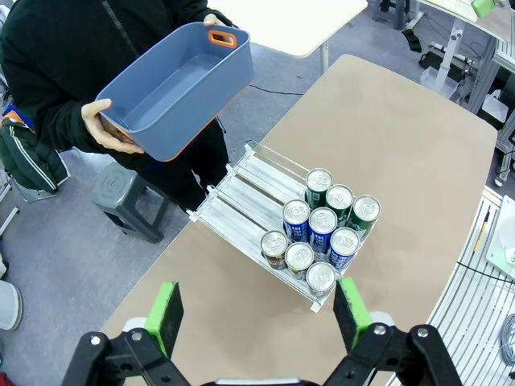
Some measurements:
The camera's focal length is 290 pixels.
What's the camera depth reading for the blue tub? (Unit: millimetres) About 554mm.
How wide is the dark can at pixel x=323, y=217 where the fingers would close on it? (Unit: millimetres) About 43mm.
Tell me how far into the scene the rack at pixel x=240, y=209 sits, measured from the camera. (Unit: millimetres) About 699mm.
